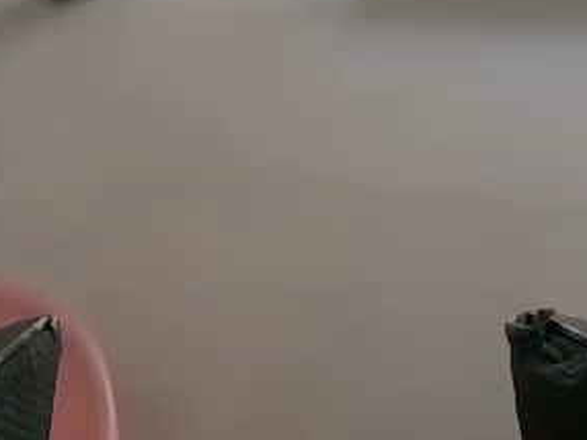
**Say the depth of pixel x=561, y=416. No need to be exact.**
It's 9 cm away.

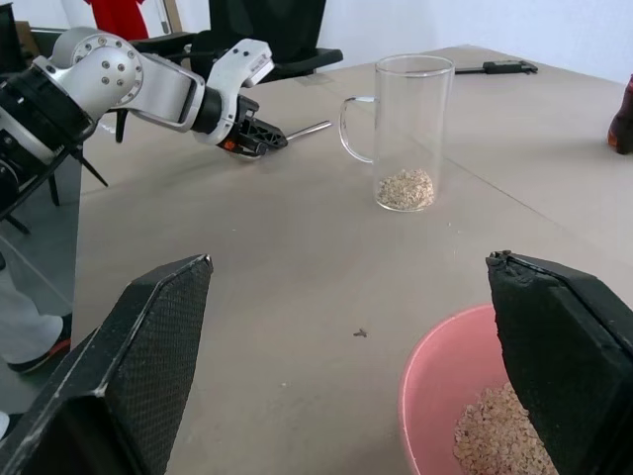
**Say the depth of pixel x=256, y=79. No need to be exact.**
It's 42 cm away.

